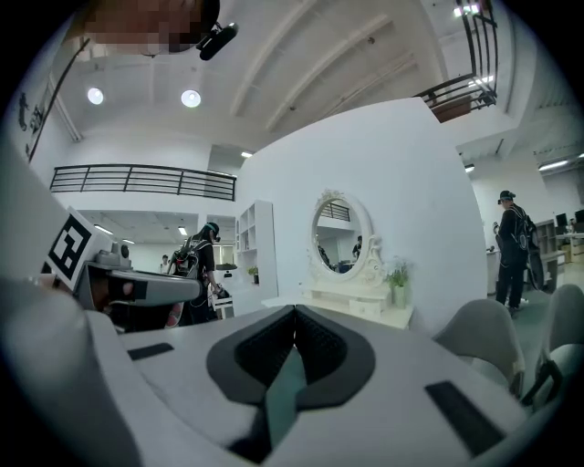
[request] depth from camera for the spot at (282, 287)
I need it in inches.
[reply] 58.9 in
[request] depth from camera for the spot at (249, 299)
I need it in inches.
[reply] 57.2 in
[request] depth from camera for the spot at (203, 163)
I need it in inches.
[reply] 124.0 in
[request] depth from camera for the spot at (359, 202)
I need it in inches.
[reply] 34.7 in
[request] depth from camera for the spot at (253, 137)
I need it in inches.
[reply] 155.5 in
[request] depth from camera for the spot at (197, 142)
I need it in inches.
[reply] 122.8 in
